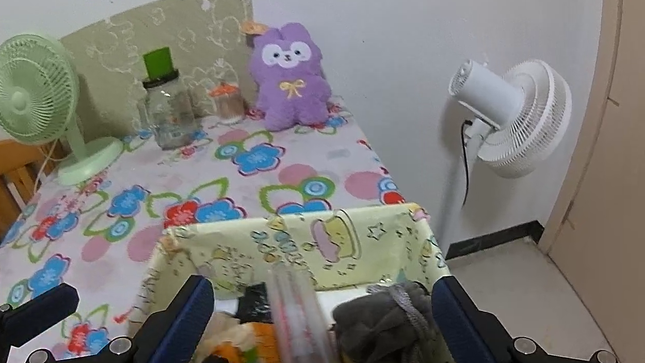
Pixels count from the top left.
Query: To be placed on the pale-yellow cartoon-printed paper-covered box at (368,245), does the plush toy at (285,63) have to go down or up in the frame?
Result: Down
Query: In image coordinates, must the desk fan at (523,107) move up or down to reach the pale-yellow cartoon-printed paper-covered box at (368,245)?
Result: Down
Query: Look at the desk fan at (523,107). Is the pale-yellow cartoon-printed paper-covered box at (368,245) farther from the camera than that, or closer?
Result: Closer
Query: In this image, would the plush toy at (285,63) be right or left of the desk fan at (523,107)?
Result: Left
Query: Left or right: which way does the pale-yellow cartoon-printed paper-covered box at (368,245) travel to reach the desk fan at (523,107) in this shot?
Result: Right
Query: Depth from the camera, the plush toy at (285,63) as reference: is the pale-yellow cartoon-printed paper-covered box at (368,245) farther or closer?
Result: Closer
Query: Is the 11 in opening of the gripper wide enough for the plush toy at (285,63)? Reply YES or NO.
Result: YES
